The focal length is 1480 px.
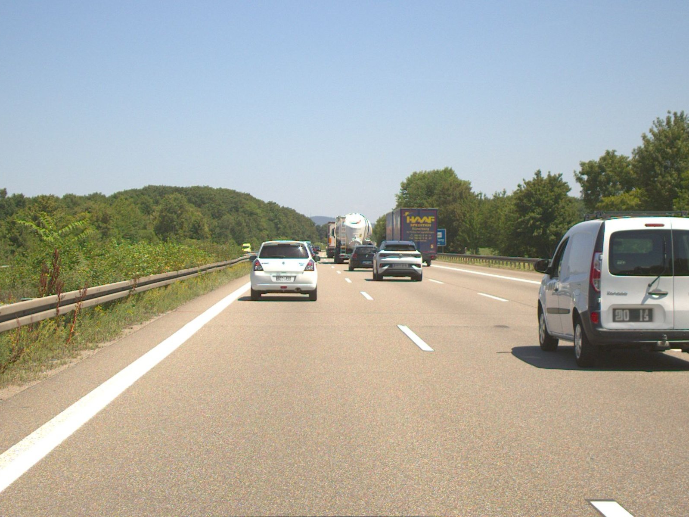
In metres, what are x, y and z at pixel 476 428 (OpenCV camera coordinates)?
(1.08, 1.38, 12.09)

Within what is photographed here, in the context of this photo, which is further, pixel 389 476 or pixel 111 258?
pixel 111 258

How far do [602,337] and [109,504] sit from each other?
9.62 metres

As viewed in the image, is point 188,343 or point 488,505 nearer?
point 488,505

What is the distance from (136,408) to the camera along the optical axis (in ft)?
44.2

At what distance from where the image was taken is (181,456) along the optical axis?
1041cm

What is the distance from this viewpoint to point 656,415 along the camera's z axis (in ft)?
43.2

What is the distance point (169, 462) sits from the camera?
1022cm

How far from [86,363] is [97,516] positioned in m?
10.3

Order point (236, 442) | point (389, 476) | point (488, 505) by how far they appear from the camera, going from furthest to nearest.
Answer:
point (236, 442), point (389, 476), point (488, 505)

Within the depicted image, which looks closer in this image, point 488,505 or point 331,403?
point 488,505

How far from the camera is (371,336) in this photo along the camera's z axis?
2384 centimetres

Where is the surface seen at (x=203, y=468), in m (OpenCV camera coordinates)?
(-0.95, 1.40, 9.95)

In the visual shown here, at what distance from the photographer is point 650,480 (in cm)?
959

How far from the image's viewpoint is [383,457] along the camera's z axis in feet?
34.5

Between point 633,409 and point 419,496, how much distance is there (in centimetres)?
523

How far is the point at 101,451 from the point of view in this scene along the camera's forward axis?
10665mm

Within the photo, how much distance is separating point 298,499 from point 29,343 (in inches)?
368

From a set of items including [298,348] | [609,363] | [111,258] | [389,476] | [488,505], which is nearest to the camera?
[488,505]

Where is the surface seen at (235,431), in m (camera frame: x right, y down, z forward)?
(-0.87, 1.37, 11.79)

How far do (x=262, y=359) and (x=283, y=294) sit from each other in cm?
1678

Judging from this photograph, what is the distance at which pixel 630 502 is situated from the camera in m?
8.68

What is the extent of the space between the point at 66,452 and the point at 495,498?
11.1 ft
